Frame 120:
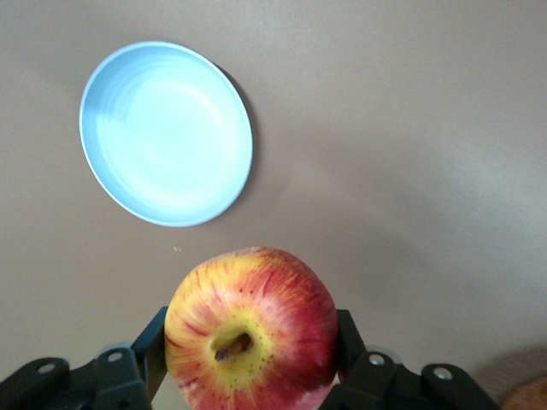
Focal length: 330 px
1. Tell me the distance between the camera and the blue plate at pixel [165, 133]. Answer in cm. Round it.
I'd estimate 38 centimetres.
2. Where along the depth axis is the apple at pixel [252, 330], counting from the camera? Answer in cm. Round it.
The apple at pixel [252, 330] sits about 12 centimetres away.
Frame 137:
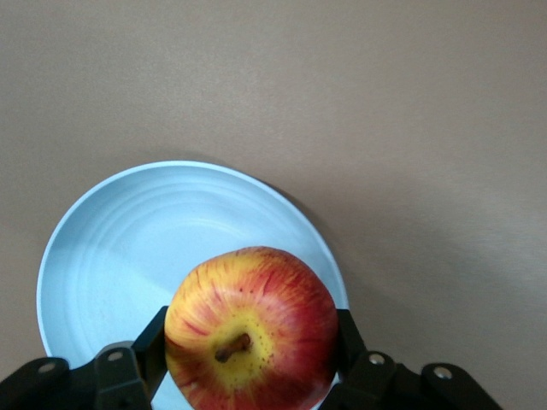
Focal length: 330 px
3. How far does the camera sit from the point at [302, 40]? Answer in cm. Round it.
Its depth is about 20 centimetres.
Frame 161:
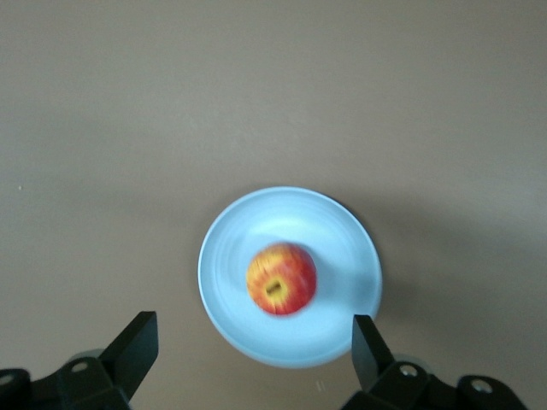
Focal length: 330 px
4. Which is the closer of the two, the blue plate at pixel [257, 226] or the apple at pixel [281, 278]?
That would be the apple.
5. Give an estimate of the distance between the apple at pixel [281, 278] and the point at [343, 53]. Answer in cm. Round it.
Around 24 centimetres.
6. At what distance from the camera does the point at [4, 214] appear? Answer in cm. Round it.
Around 44 centimetres.
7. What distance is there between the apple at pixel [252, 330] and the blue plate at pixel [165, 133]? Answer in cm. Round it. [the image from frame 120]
Somewhere around 32 centimetres.
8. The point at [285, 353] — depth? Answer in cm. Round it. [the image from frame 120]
Around 11 centimetres.
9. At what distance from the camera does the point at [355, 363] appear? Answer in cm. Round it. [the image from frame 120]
Roughly 11 centimetres from the viewpoint.
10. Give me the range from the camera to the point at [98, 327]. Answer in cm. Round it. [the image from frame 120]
Roughly 50 centimetres from the viewpoint.
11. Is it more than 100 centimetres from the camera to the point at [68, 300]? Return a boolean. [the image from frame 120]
false
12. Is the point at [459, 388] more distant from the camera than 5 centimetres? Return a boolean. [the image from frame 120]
true
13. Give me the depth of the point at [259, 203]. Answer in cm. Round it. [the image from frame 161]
Its depth is about 37 centimetres.
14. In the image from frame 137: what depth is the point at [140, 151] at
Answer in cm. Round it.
It's about 22 centimetres away.
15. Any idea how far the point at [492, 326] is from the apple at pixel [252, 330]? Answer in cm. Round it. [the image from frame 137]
It comes to 18 centimetres.
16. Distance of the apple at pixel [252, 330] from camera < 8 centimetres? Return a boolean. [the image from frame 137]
false
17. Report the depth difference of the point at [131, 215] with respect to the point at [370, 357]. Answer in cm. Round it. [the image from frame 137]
Just about 10 centimetres.
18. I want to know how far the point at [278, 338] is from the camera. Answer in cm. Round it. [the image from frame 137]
Maybe 11 centimetres.
